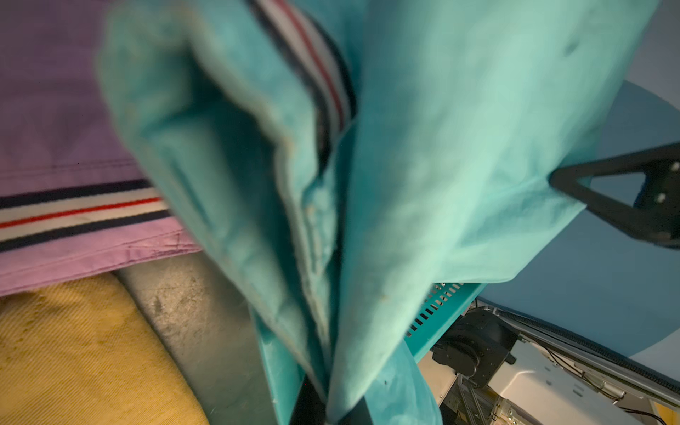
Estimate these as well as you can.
Q: What depth would a depth sensor at the camera report for the point at (170,411) (m)?
A: About 0.163 m
Q: What's the distance from my viewpoint to the point at (160,218) (m)?
A: About 0.127 m
Q: Tell me if the point at (487,370) is nearer to the camera than 0.63 m.
A: Yes
